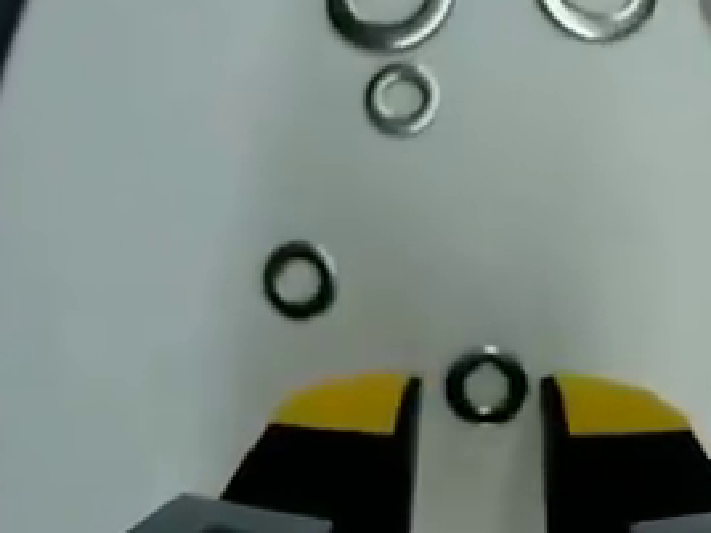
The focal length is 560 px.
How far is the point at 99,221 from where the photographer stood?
153mm

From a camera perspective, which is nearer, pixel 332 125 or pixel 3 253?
pixel 332 125

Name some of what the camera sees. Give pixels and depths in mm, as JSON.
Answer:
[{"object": "small washer", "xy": [489, 388], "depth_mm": 128}]

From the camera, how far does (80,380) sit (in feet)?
0.50

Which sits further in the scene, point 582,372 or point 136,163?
point 136,163

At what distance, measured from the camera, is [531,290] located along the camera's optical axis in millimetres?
128

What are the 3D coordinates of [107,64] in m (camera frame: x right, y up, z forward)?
(-0.080, 0.057, 0.157)

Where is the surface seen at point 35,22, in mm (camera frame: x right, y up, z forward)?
(-120, 78, 167)

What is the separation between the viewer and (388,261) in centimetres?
13.5

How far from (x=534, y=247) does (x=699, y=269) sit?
42 mm

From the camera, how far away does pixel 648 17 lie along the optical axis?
123 millimetres

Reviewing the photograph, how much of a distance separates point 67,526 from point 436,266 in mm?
146

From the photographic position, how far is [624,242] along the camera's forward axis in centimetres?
12.3

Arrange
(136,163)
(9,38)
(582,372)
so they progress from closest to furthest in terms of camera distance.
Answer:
(582,372) < (136,163) < (9,38)

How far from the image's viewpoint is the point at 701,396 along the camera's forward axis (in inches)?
4.62

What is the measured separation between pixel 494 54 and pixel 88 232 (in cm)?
12.5

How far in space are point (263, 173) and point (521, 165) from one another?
65 mm

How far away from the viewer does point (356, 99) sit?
13.9cm
